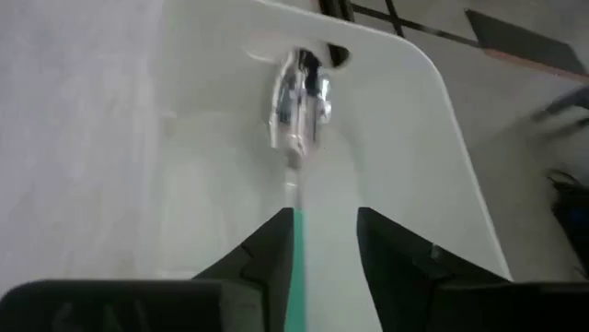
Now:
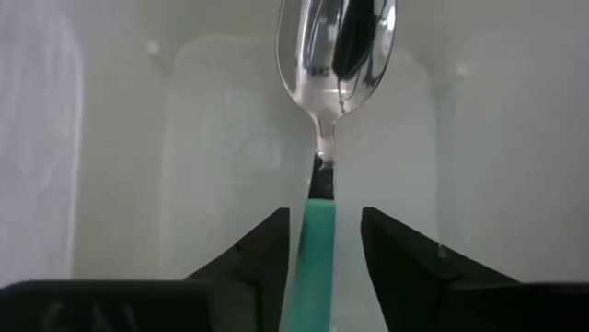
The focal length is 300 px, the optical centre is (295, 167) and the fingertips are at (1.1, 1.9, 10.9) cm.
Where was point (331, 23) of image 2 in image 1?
[291, 89]
